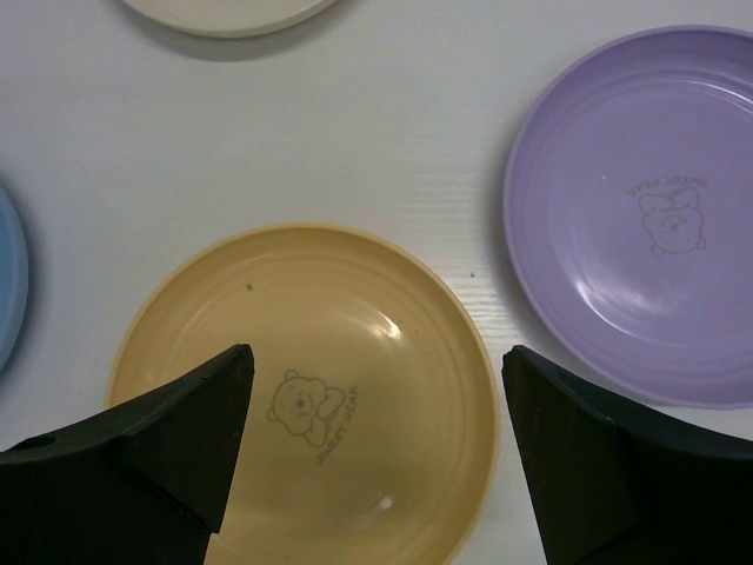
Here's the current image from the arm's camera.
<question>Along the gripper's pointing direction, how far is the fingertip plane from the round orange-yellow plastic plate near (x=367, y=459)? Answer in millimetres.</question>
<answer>10</answer>
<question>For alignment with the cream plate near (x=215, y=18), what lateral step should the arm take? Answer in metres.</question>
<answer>left: 0.098</answer>
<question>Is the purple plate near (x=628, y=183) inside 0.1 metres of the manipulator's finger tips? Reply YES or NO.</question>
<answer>NO</answer>
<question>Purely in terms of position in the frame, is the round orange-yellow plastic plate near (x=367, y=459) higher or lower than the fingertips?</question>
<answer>lower</answer>
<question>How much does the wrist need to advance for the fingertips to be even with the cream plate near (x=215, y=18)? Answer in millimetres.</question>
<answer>227</answer>
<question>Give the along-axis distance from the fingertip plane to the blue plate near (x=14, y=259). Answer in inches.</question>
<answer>4.0</answer>
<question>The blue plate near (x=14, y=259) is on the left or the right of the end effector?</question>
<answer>left</answer>
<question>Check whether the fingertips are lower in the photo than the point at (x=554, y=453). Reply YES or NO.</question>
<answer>NO</answer>
